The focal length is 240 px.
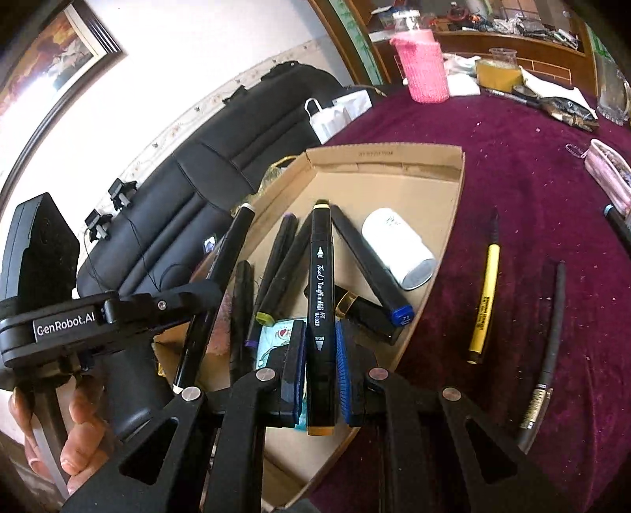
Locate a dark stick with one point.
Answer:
(555, 328)

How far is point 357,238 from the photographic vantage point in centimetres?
18.1

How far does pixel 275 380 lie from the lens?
2.99 inches

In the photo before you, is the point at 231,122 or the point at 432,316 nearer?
the point at 432,316

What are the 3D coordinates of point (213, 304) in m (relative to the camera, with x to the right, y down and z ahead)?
(-0.063, 0.023, 0.138)

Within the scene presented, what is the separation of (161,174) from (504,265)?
3.876ft

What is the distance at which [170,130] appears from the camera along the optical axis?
0.939m

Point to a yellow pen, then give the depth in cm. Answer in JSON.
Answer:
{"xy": [485, 300], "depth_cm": 13.0}

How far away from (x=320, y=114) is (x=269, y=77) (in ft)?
1.959

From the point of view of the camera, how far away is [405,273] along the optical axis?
0.146 metres

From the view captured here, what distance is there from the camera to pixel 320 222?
0.158 metres

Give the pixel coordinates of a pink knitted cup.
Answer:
(424, 67)

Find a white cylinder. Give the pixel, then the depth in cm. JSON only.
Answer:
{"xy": [398, 249], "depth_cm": 15.3}

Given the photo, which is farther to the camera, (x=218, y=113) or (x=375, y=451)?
(x=218, y=113)

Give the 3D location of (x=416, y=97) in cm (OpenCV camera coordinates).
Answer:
(18.1, -30.7, 33.3)

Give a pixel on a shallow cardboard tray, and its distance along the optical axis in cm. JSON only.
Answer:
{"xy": [442, 190], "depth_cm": 20.4}

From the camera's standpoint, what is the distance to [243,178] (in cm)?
100.6

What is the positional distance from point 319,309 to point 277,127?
118.3 cm

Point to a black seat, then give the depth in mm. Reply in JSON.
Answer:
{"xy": [221, 158], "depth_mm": 955}

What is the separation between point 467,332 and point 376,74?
5.853 ft

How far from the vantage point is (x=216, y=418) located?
0.205ft

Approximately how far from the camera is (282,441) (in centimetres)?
13.1
